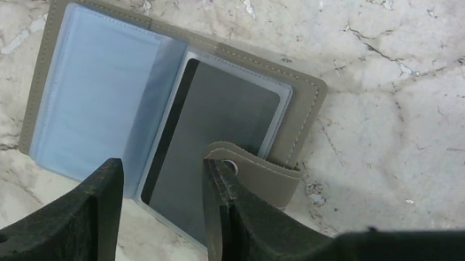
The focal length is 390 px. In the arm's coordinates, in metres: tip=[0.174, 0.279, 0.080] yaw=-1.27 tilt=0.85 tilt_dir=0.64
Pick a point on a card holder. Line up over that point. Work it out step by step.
Card holder: pixel (104, 82)
Going straight down, the gripper lands at: (200, 148)
Gap right in the picture: about -0.054 m
Gap up in the picture: about 0.033 m
Picture right, in the arm's axes = (cos(yaw), sin(yaw)) = (cos(-1.27), sin(-1.27)) = (0.296, -0.955)
Picture up, in the arm's axes = (-sin(yaw), cos(yaw)) = (0.955, 0.296)
Move = gap right * picture right + gap up * picture up = -0.054 * (0.296, -0.955) + 0.033 * (0.955, 0.296) = (0.016, 0.061) m
Target = tip + move = (0.174, 0.279) + (0.016, 0.061) = (0.190, 0.340) m
Length of the move = sqrt(0.016^2 + 0.061^2) = 0.063 m
Lined up to begin with (within 0.02 m)? 0.063 >= 0.02, so no
